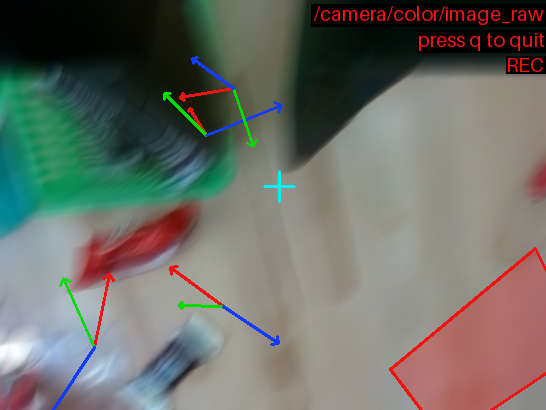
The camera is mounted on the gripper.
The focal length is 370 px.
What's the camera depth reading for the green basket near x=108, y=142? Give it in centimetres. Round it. 22 cm.
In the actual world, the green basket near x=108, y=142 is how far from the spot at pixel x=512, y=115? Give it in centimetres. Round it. 24 cm.
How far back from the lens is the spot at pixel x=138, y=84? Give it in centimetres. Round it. 6 cm.
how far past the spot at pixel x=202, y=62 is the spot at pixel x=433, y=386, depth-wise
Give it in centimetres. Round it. 17 cm.
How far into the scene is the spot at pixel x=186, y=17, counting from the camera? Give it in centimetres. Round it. 8 cm.
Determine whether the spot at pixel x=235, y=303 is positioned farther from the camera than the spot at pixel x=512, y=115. Yes.
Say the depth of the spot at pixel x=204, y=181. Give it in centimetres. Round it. 19 cm.
